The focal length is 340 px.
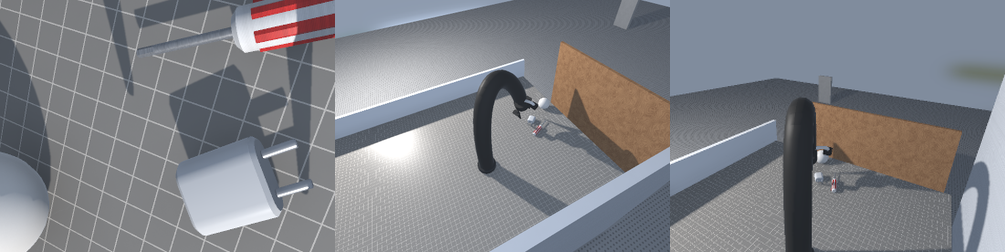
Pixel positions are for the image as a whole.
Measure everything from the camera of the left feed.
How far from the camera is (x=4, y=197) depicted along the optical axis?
183 millimetres

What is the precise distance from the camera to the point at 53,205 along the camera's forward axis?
23.0 centimetres

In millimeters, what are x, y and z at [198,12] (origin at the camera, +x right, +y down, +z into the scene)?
(16, -57, 173)

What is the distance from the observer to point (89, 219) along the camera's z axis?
0.713 feet

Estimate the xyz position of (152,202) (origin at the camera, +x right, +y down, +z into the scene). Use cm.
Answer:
(-0.9, 4.4, 19.6)

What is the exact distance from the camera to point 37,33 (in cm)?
22.1

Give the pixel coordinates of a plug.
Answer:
(234, 185)

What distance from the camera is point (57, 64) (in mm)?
217

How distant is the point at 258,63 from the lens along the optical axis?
0.530 feet

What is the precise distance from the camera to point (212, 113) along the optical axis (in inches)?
6.87

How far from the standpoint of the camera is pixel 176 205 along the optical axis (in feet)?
0.619

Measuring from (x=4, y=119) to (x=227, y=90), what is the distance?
0.512 feet

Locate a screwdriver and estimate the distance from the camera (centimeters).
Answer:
[326,10], 12.8 centimeters
